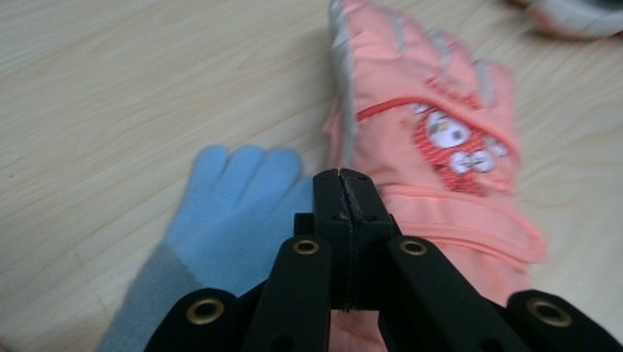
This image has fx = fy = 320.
From where this photo was taken, how far away is the spot at (291, 71)? I need it in millimeters.

209 mm

Let me know the depth of the light blue glove @ (228, 213). I need it in millimeters.

163 mm

the depth at the spot at (448, 192)? I need it in millimeters.

128 mm

need distance the spot at (291, 71) to the spot at (393, 160)
I need it in millimeters.

107 mm

What's the distance to the spot at (500, 187) from the camera position? I need it in millimeters.

146 mm

Figure out whether the spot at (393, 160) or the spot at (447, 19) is nearer the camera.

the spot at (393, 160)

Give me the range from the camera to the spot at (554, 200). I need it in millimeters.

172 mm

